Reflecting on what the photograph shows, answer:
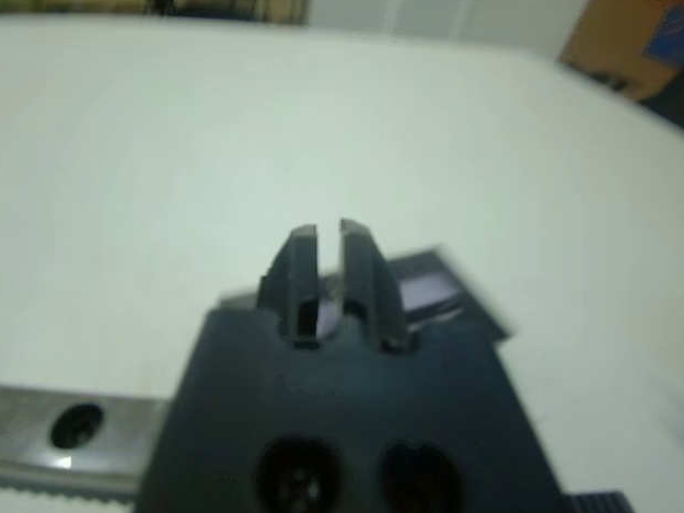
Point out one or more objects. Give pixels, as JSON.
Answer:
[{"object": "lid", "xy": [431, 290]}]

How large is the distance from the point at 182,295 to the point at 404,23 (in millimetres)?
3036

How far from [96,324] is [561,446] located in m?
0.200

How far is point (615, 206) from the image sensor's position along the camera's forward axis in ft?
0.989

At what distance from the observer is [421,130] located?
1.117 feet

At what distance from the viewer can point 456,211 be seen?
0.803 feet

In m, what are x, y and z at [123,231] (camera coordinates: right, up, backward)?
(-0.118, 0.014, -0.169)

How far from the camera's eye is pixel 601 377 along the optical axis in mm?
163

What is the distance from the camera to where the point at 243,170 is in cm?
23.0

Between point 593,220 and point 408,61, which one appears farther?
point 408,61

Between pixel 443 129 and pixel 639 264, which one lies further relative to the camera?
pixel 443 129

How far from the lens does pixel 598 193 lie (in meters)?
0.315

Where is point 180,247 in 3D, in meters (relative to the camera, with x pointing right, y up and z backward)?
(-0.087, 0.005, -0.169)

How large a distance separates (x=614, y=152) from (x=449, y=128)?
0.223 m

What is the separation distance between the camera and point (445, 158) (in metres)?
0.305

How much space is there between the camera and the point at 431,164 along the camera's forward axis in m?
0.290

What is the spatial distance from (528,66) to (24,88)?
814 mm

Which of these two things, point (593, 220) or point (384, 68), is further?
point (384, 68)
